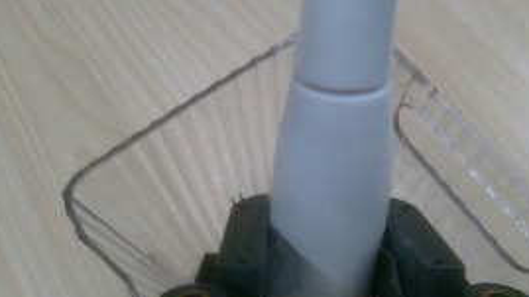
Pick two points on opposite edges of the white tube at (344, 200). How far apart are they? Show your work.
Real span ≈ 2.3 cm
Edges: (271, 196), (385, 203)
Span in pixels = sqrt((385 - 271)^2 + (203 - 196)^2) = 114 px
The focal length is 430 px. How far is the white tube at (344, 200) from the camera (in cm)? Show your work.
Distance from the camera = focal length * real span / span in pixels = 430 * 2.3 / 114 = 8.7 cm
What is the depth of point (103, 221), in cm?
21.5
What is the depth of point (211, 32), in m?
0.261
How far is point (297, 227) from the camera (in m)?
0.086
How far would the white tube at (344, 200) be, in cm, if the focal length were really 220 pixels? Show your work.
Distance from the camera = focal length * real span / span in pixels = 220 * 2.3 / 114 = 4.4 cm
